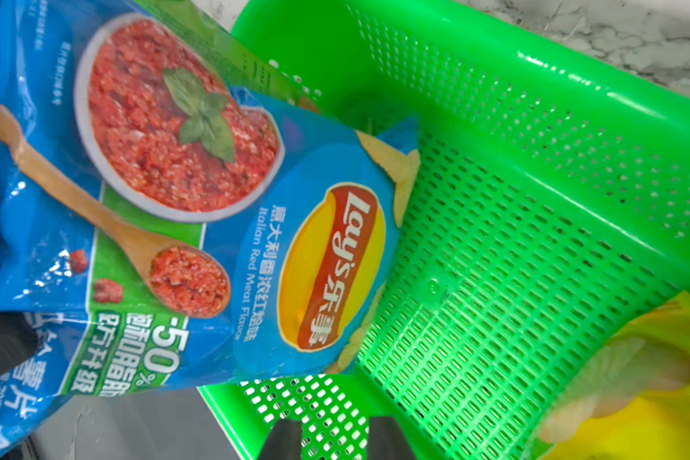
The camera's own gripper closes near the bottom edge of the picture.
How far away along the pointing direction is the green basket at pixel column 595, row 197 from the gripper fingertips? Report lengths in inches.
Estimated 5.4 in.
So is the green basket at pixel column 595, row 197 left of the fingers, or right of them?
Looks like right.
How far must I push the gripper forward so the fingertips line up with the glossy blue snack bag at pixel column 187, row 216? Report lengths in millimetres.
That'd be 55 mm.
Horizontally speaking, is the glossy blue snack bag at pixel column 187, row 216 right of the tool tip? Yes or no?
no
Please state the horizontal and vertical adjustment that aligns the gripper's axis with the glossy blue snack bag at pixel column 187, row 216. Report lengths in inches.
Shift 1.9 in to the left and 1.3 in up.
